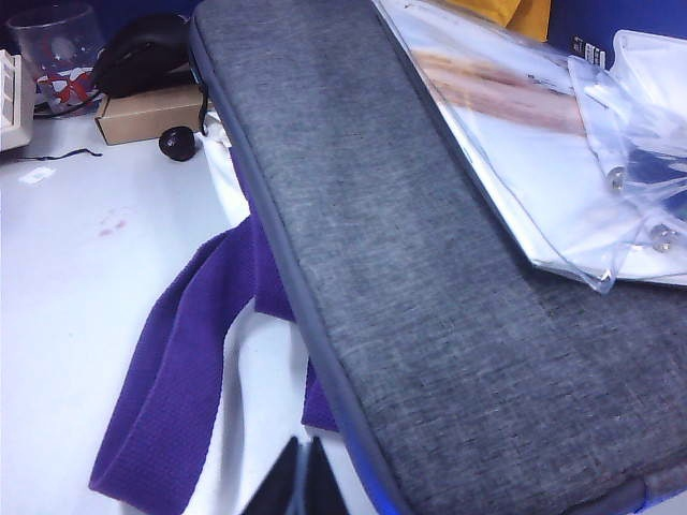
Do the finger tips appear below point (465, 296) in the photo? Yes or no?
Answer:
yes
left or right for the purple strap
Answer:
left
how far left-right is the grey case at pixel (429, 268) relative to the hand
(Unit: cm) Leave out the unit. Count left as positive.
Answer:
-3.7
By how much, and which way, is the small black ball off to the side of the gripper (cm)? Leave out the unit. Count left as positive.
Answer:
+14.3
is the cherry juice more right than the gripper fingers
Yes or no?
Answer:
no
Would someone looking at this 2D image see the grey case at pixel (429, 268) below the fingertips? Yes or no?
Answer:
no
